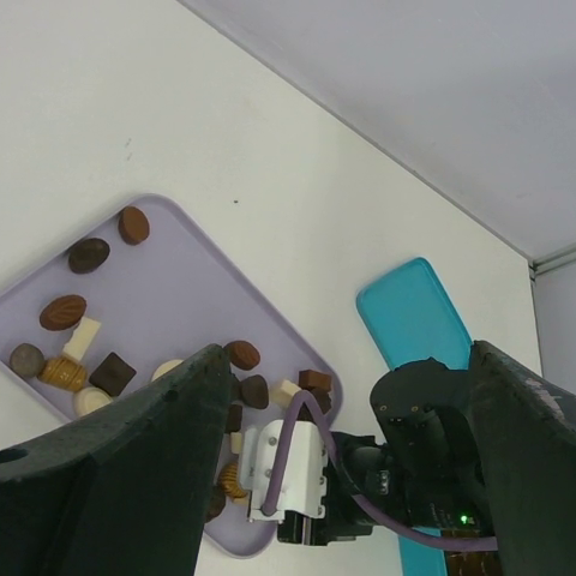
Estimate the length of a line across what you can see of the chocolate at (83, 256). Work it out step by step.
Physical size ≈ 3.5 cm
Endpoints: (69, 264), (108, 244)
Size in the image = √((108 - 69)² + (264 - 244)²) = 44 px
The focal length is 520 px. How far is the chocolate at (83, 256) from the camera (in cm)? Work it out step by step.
Distance from the camera = focal length · physical size / size in the image = 520 · 3.5 / 44 = 41.4 cm
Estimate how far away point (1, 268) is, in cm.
40.2
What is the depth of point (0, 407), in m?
0.371
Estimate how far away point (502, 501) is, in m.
0.115
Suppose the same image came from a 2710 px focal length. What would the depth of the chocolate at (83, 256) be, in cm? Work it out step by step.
Distance from the camera = focal length · physical size / size in the image = 2710 · 3.5 / 44 = 215.6 cm
